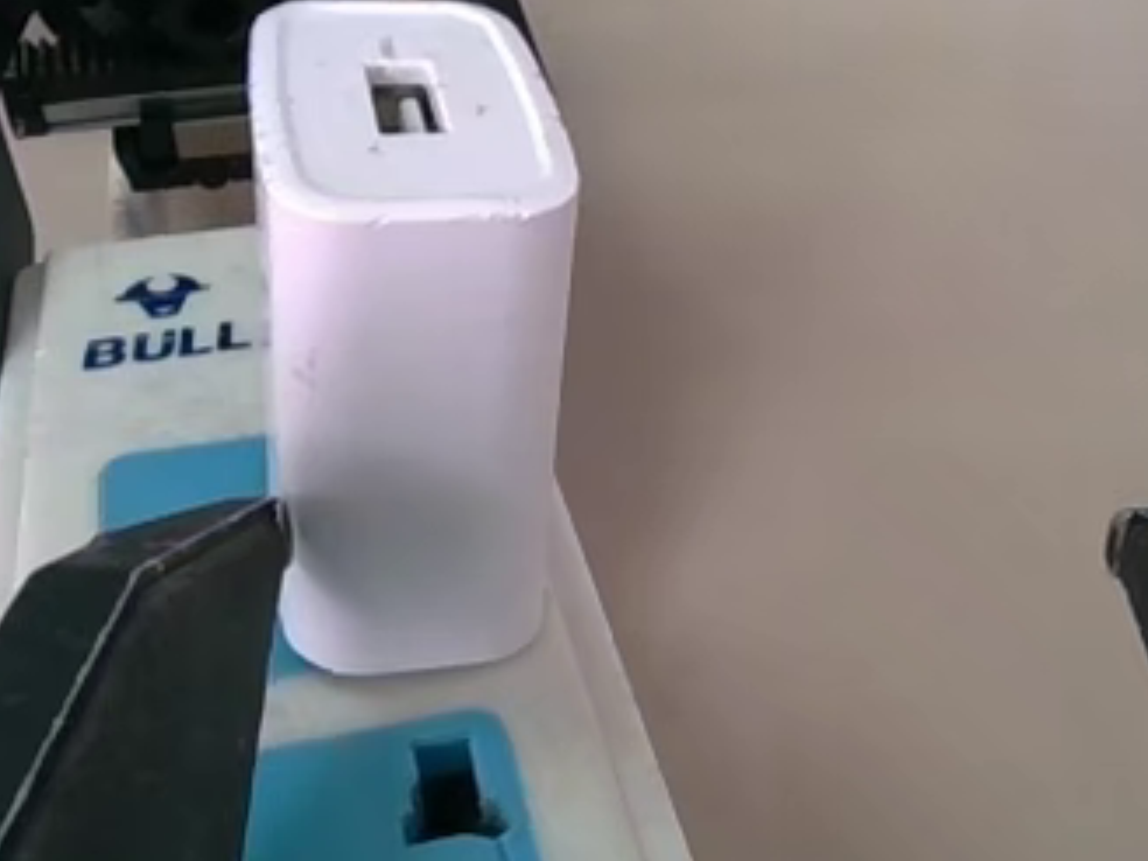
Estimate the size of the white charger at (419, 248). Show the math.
Physical size ≈ 6.4 cm
Opposite edges: (404, 2), (445, 665)
Size in pixels = √((445 - 404)² + (665 - 2)²) = 664 px
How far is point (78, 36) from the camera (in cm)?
21.3
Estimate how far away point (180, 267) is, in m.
0.181
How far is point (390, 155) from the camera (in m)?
0.113
